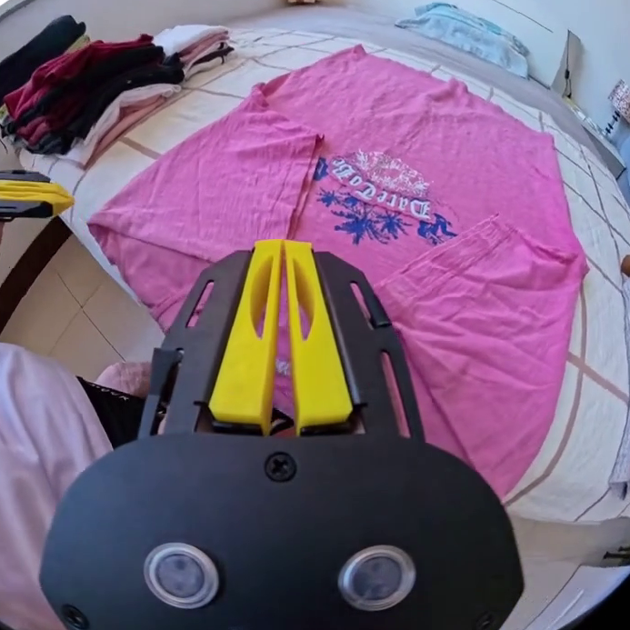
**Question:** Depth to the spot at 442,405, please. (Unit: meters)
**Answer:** 0.181 m

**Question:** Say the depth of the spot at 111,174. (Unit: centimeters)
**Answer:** 24.5 cm

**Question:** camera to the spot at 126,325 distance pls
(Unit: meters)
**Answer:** 0.745 m

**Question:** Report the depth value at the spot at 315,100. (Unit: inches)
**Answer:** 12.0 in

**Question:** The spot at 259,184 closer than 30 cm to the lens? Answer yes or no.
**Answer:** yes

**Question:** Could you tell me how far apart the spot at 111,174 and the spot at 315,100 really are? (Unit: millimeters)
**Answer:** 330 mm

